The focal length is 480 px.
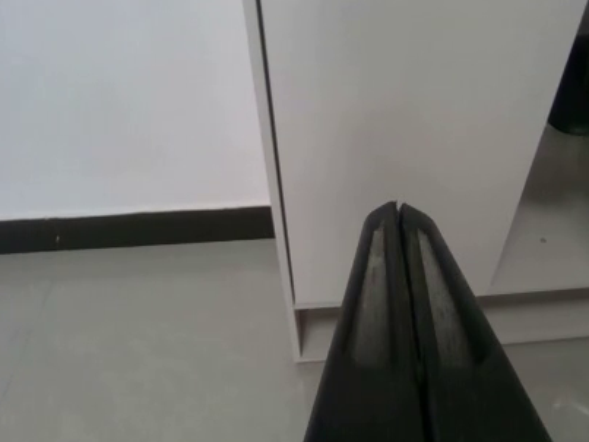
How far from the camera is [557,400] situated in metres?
0.614

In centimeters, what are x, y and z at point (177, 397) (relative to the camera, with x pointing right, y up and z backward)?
(-15.7, -24.0, -67.0)

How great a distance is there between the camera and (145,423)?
2.124ft

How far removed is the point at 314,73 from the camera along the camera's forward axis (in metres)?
0.368

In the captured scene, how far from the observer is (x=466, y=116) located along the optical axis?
398mm

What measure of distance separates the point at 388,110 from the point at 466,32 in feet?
0.273

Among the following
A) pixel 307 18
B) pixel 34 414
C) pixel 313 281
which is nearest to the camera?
pixel 307 18

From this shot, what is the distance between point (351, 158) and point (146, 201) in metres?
0.483

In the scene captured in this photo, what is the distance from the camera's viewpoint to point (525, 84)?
37.9 centimetres

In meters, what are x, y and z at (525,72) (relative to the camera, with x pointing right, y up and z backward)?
(0.187, 0.121, -0.372)

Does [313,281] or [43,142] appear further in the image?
[43,142]

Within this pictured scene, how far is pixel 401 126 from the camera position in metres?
0.403

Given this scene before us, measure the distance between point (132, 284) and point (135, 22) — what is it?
0.396 metres

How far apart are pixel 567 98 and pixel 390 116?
239 mm

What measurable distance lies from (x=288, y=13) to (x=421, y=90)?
0.391 feet

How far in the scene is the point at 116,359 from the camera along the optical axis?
72.1 centimetres

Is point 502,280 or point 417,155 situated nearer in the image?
point 417,155

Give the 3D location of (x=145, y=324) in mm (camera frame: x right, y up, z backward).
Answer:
(-222, -157, -758)

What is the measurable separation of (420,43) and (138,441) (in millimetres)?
576

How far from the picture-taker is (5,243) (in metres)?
0.862

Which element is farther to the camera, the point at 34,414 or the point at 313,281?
the point at 34,414

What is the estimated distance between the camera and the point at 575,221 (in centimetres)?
65.7

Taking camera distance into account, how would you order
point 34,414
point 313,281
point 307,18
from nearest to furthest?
point 307,18 < point 313,281 < point 34,414
